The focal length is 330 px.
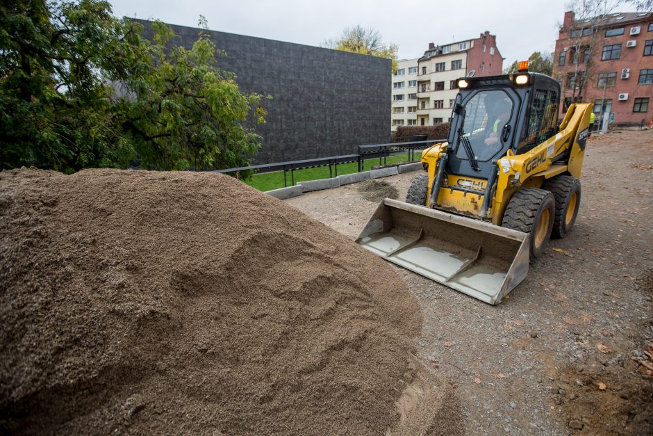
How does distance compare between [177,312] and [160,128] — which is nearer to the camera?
[177,312]

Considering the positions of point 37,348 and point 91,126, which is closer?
point 37,348

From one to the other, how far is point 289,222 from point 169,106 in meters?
5.17

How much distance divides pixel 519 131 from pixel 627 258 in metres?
2.40

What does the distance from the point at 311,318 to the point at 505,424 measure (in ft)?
5.10

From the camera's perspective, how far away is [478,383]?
2600 mm

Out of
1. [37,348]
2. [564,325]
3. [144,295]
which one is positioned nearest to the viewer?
[37,348]

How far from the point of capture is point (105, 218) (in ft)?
9.34

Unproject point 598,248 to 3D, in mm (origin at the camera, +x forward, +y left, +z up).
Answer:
(5004, -4119, -463)

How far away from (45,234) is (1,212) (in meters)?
0.44

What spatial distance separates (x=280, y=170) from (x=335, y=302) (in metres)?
11.7

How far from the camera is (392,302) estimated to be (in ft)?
11.5

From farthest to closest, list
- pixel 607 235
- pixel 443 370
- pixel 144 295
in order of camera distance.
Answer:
pixel 607 235, pixel 443 370, pixel 144 295

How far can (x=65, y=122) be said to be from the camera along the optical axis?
19.4 ft

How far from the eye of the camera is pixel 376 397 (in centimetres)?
231

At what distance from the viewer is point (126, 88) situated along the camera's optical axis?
274 inches

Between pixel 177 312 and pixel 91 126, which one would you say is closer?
pixel 177 312

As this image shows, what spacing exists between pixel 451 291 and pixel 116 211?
363cm

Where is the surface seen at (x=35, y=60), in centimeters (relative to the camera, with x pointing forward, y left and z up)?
(549, 484, 262)

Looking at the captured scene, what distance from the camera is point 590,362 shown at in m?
2.78

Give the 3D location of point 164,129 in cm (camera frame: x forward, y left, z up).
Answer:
(760, 372, 203)

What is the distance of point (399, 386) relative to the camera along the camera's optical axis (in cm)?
247

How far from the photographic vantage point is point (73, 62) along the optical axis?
6.17m
